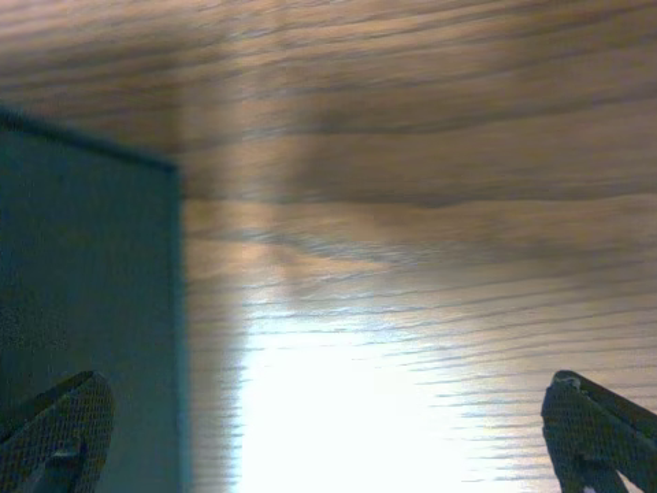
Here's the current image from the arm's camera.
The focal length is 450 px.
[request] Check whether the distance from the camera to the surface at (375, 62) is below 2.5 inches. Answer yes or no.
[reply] no
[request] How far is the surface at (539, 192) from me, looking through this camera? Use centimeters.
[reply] 15.0 centimeters
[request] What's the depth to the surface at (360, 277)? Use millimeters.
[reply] 160 millimeters
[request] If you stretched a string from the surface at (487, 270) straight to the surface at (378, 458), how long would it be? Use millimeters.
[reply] 78 millimeters
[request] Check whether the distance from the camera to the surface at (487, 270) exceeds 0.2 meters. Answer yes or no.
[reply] no
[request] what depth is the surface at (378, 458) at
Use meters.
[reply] 0.160 meters
